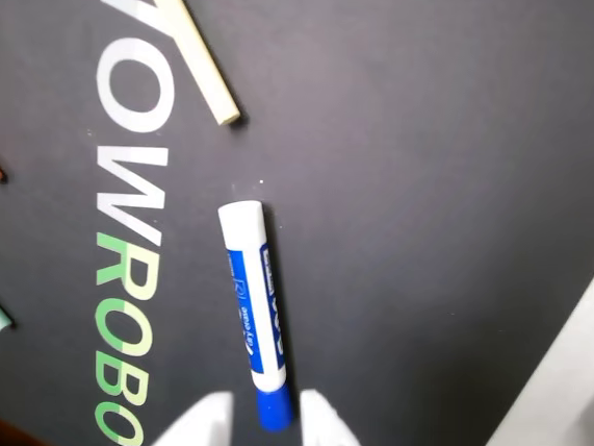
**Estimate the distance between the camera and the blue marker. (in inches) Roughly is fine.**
The blue marker sits about 6 in away.

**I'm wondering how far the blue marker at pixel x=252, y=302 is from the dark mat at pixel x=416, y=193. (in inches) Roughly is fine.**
My estimate is 3 in.

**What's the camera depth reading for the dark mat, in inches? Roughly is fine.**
It's 5 in away.

